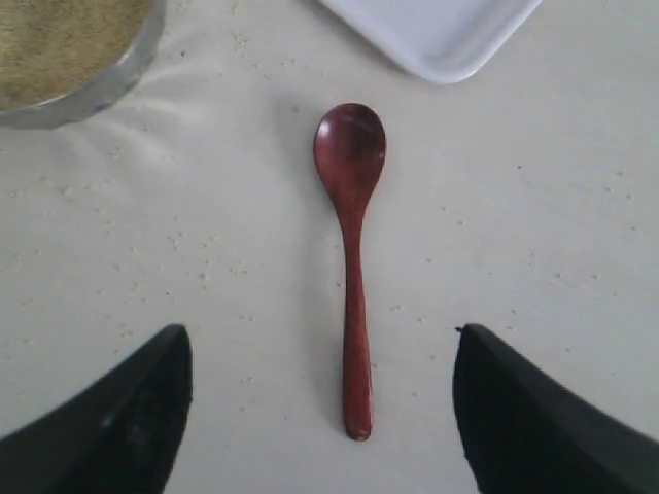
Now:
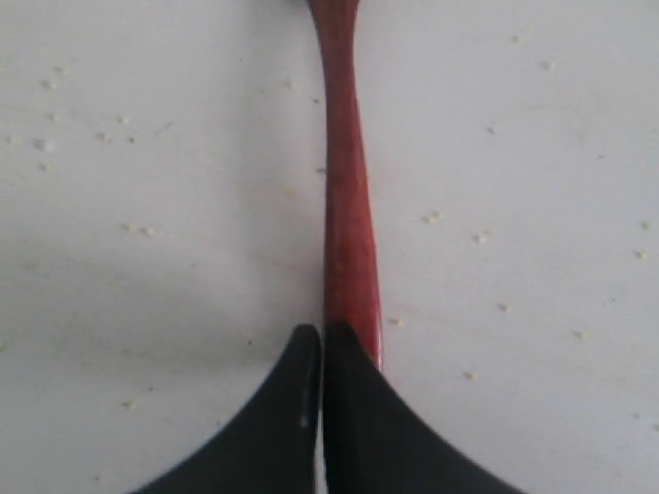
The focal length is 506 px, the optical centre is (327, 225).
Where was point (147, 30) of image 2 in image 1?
[252, 215]
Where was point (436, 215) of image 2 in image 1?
[398, 307]
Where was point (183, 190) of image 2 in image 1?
[270, 297]
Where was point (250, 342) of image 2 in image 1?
[303, 374]
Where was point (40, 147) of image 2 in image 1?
[203, 277]
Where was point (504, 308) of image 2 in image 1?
[433, 357]
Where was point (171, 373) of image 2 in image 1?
[265, 389]
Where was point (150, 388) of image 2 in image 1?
[256, 396]
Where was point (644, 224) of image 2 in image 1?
[513, 312]
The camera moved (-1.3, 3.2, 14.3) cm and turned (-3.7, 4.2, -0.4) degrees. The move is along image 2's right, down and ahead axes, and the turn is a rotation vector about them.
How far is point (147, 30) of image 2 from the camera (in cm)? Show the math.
In image 1: (252, 215)
Lens distortion: small
With the camera's turn undone = (252, 215) rotated by (3.7, -4.2, 0.4) degrees = (213, 181)
Disparity in y = 181 − 30 = 151 px
Pixels from centre = 181 − 225 = -44 px
Depth = (focal length × move down − pixels from centre × move ahead) ÷ disparity = (506 × 3.2 − (-44) × 14.3) ÷ 151 = (1619.2 − (-629.2)) ÷ 151 = 2248.4 ÷ 151 = 14.9 cm
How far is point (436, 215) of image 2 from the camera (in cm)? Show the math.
In image 1: (398, 307)
Lens distortion: small
With the camera's turn undone = (398, 307) rotated by (3.7, -4.2, 0.4) degrees = (360, 274)
Disparity in x = 360 − 436 = -76 px
Pixels from centre = 360 − 327 = 33 px
Depth = (focal length × move right − pixels from centre × move ahead) ÷ disparity = (506 × (-1.3) − 33 × 14.3) ÷ (-76) = (-657.8 − 471.9) ÷ (-76) = -1129.7 ÷ (-76) = 14.9 cm
